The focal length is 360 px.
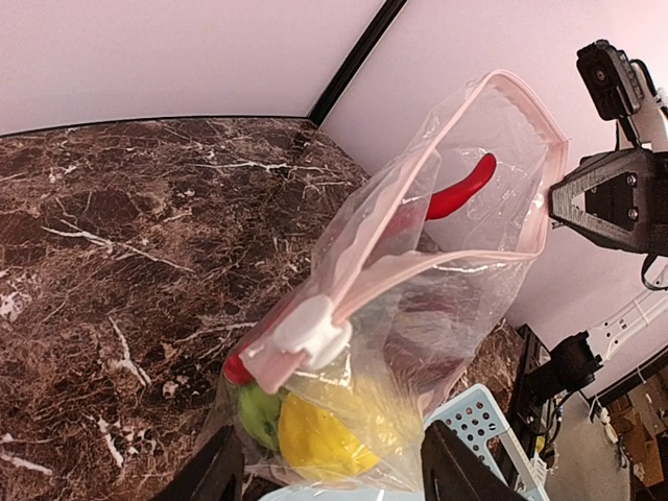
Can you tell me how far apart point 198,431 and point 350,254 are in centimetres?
24.6

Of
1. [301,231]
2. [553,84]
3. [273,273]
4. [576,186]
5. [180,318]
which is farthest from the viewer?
[553,84]

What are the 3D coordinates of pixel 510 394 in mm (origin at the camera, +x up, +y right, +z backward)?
(-240, 314, -517)

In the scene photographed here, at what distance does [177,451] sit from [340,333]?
23.8 cm

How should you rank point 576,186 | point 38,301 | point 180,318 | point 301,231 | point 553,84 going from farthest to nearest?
1. point 553,84
2. point 301,231
3. point 180,318
4. point 38,301
5. point 576,186

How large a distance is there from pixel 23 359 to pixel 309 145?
0.629m

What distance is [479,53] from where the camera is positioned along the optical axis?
2.073 ft

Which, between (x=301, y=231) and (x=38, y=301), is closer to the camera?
(x=38, y=301)

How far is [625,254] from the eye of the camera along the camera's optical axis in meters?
0.566

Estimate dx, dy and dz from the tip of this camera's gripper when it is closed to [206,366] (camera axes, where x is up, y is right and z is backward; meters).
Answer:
(-0.048, -0.109, -0.205)

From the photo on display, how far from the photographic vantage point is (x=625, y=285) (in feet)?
1.895

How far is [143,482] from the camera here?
0.200m

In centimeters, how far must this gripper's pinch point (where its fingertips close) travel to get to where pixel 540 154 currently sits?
19.5

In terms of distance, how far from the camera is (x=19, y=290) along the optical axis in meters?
0.230

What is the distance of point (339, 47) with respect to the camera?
72.3cm

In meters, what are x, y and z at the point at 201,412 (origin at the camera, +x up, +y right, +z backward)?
(-0.133, -0.102, -0.265)

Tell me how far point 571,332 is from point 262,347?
84.5cm

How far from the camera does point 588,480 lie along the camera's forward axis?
0.459 metres

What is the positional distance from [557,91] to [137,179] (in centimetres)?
75.6

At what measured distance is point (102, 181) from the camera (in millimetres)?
362

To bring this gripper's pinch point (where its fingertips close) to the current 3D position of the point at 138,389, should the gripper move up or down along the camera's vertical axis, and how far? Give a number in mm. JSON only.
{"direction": "down", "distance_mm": 57}

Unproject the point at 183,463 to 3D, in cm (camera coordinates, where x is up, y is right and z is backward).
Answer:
(-16.3, -10.9, -22.7)

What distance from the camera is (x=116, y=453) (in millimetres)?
204

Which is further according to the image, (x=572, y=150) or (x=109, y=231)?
(x=572, y=150)

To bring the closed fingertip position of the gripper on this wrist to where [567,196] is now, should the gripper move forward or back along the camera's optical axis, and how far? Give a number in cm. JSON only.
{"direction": "forward", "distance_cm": 7.9}

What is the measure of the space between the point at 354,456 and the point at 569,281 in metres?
0.712

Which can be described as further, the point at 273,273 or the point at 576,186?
the point at 273,273
